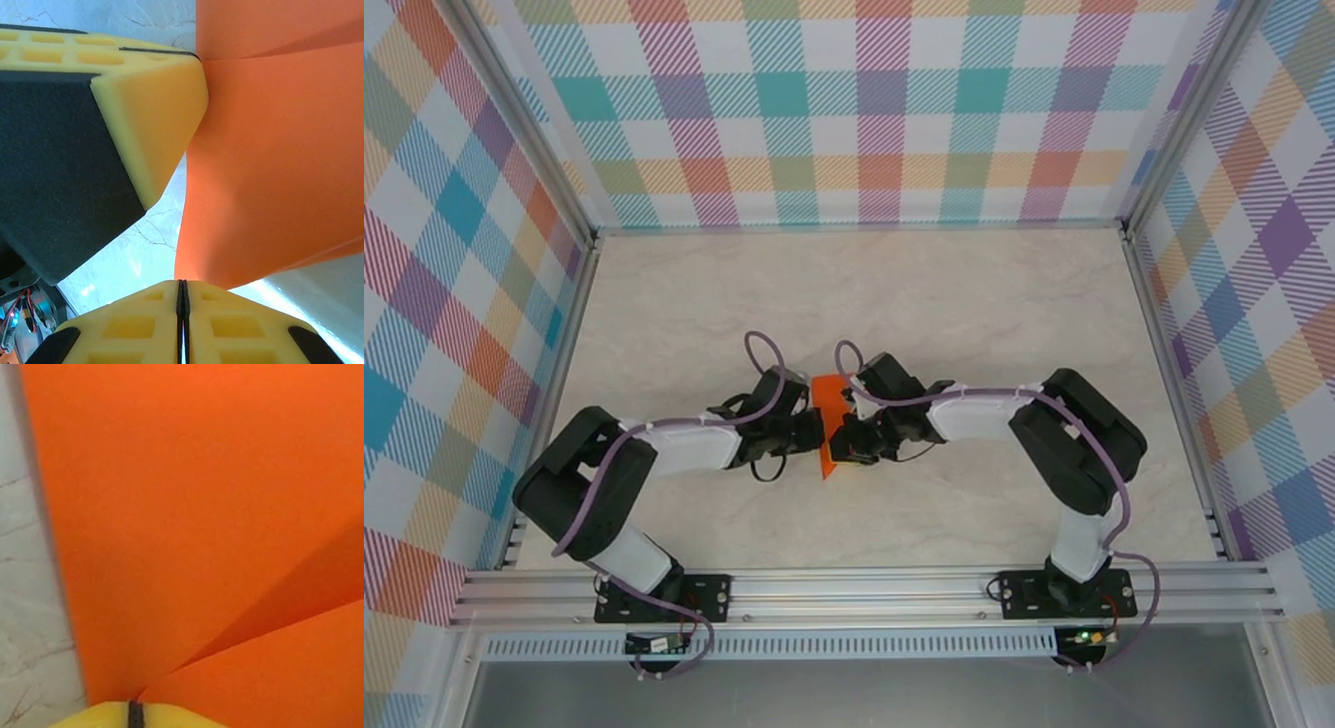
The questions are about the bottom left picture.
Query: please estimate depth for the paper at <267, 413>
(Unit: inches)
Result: 4.2 in
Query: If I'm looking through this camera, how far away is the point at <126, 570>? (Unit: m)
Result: 0.095 m
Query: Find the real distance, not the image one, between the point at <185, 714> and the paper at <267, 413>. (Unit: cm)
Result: 5.2 cm
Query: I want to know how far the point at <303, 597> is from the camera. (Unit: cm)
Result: 11.4 cm
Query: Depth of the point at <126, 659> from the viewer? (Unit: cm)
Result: 9.6 cm
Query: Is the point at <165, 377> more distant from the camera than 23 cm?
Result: No
